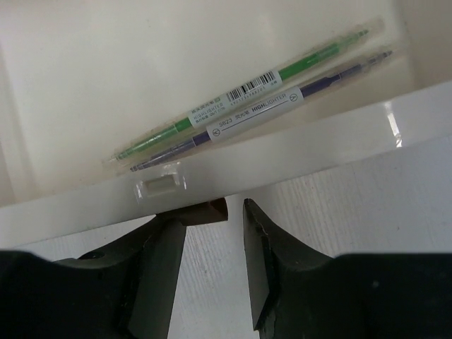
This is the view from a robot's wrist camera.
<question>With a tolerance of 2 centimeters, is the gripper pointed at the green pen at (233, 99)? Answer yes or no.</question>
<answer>no</answer>
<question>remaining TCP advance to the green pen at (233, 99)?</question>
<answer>I'd say 4.4 centimeters.</answer>
